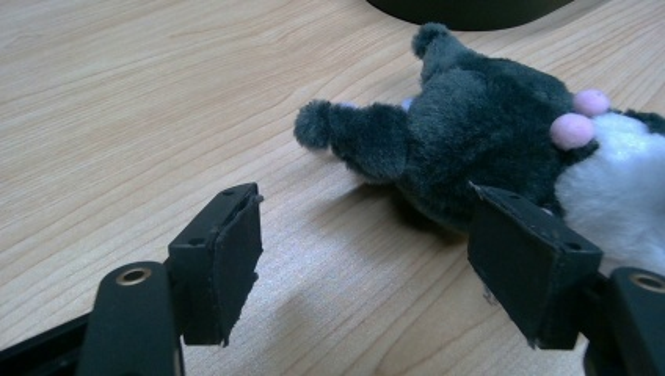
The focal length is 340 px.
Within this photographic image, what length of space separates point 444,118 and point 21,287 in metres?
0.165

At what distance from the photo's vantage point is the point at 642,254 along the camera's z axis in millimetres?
87

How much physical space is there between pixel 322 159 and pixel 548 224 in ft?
0.334

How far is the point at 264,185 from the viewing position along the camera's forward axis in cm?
15.1

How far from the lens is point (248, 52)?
0.207m

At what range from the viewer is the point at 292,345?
0.372 feet

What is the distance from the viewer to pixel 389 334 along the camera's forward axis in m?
0.114

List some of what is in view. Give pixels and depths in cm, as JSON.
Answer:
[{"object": "dark plush", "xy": [479, 148], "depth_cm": 10.1}]

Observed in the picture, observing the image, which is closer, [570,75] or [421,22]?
[570,75]

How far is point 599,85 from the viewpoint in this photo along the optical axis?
0.593ft

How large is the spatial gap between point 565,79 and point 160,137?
0.216 m

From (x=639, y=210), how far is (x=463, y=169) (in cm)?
4.3

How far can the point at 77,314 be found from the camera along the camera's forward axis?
12.1 centimetres

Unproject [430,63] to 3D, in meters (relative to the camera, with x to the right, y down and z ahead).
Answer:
(0.042, -0.054, 0.147)

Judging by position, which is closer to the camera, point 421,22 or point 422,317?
point 422,317

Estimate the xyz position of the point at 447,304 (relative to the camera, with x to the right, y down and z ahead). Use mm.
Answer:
(40, 41, 119)

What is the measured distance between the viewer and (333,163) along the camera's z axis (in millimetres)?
156

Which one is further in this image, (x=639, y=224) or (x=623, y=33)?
(x=623, y=33)
